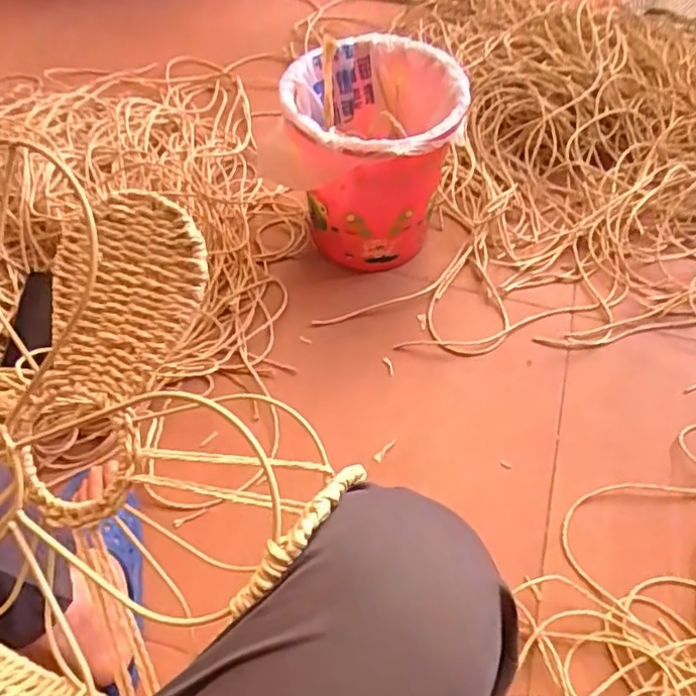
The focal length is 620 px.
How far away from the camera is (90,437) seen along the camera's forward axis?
2.657 ft

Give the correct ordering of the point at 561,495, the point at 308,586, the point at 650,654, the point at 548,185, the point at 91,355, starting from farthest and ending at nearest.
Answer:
the point at 548,185
the point at 561,495
the point at 650,654
the point at 91,355
the point at 308,586

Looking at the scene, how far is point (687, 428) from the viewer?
81.6cm

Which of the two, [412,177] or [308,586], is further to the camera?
[412,177]

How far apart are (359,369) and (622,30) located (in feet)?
2.46

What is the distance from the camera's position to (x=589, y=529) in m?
0.76

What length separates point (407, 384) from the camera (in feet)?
2.85

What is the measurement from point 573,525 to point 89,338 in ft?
2.00

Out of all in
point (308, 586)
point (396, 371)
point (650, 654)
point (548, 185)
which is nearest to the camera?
point (308, 586)

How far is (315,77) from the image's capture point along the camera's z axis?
0.83m

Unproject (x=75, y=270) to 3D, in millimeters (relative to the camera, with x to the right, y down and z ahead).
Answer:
(-184, -52, 417)

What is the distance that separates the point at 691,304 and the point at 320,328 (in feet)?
1.79

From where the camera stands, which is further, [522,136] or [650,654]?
[522,136]

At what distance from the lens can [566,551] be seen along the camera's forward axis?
29.34 inches

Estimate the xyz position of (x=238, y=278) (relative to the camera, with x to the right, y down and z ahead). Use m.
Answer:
(-0.169, -0.107, 0.955)

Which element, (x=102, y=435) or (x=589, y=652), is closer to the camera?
(x=589, y=652)

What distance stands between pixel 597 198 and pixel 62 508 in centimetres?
91.0

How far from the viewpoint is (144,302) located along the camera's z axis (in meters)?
0.40

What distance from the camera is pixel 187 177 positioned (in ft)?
3.08

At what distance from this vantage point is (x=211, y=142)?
109.8 cm

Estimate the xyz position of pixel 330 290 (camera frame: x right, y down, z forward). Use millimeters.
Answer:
(-27, -90, 956)

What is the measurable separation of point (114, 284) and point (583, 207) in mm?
835

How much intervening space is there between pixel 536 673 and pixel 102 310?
58.4cm
